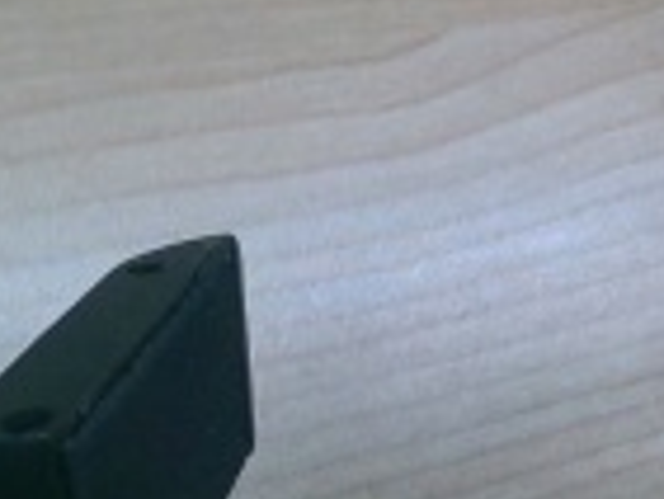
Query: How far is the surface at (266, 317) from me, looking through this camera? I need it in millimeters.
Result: 153
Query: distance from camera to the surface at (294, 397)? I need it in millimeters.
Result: 148
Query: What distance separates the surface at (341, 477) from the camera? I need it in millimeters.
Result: 143
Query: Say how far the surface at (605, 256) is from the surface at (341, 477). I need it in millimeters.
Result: 54
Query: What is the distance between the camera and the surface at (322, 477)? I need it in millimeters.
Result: 143
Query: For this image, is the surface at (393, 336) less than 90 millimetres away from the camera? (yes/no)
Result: no
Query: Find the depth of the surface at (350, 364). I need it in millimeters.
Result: 150
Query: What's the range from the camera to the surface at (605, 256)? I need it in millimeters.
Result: 159
